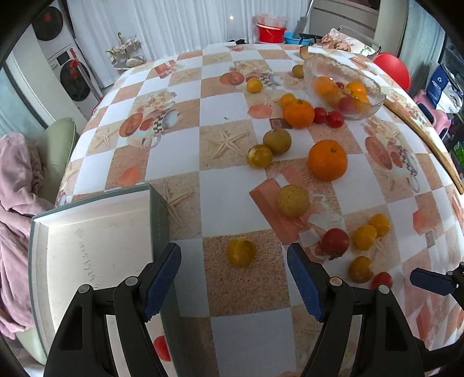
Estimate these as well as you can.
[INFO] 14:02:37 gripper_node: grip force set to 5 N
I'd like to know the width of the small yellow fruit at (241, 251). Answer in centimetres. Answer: 2.1 centimeters
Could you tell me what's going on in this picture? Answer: Black gripper fingers reach over a table with a checked, seashell-patterned cloth, where small round fruit-like items in orange, yellow and red are scattered near a white bin and a clear bowl.
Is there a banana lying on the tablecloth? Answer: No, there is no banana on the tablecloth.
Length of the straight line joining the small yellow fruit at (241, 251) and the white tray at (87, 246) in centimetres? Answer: 16.3 centimeters
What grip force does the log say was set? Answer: 5 N
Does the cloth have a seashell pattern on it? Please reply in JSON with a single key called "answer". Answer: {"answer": "yes"}
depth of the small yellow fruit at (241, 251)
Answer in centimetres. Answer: 12.1 centimeters
